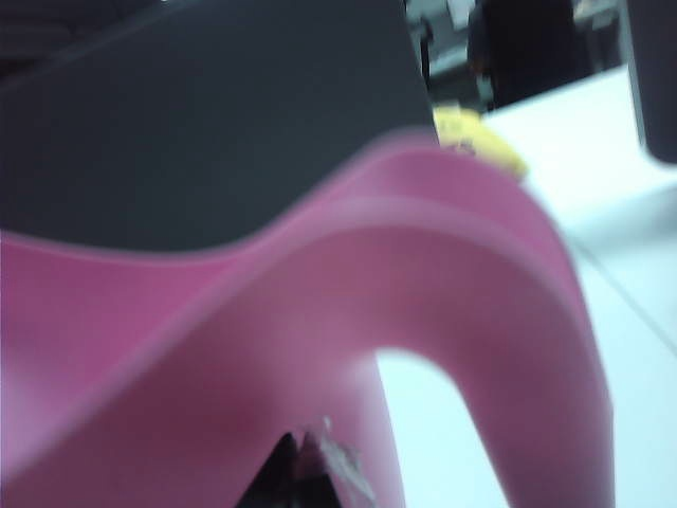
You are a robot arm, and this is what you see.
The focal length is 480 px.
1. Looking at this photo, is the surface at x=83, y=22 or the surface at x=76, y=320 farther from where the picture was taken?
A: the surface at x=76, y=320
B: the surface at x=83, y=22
B
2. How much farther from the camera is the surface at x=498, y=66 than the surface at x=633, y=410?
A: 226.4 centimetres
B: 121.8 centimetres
A
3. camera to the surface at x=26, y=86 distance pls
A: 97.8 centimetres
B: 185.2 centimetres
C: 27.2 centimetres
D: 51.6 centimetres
D
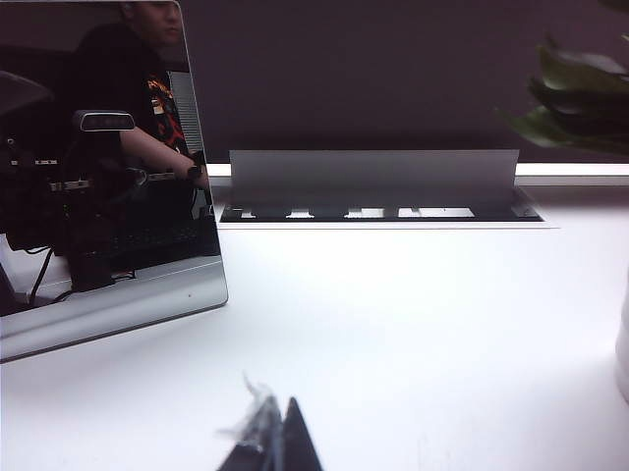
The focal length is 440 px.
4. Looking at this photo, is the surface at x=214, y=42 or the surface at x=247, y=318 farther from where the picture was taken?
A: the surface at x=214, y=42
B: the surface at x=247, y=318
A
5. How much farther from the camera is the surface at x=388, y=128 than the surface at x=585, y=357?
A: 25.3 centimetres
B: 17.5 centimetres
A
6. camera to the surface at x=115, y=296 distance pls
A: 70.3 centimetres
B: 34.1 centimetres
B
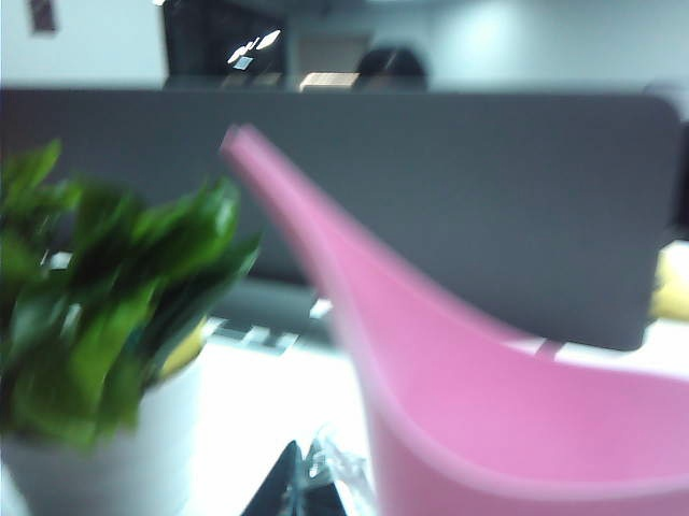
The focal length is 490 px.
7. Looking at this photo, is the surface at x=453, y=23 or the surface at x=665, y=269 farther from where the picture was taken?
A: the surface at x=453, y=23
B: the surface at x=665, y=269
A
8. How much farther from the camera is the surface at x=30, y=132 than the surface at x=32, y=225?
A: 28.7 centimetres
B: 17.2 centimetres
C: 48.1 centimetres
C
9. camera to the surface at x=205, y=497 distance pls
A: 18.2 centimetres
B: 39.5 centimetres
B
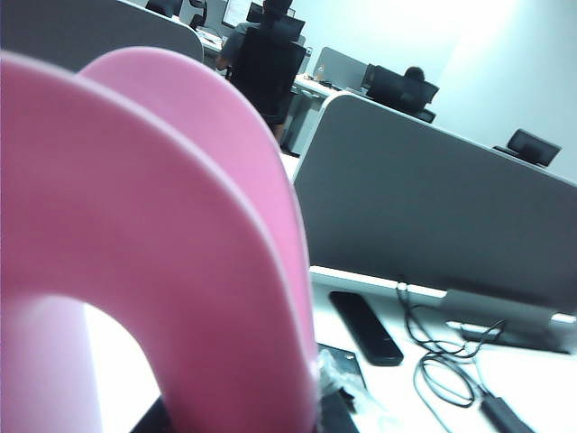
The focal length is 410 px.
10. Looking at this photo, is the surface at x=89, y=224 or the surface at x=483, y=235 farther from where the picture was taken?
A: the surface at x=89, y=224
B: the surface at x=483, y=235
B
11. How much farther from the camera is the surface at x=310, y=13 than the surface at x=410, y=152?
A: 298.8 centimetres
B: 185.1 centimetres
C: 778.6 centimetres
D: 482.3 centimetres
A
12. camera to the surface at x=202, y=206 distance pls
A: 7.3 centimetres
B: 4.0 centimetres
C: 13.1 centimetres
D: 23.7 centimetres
A
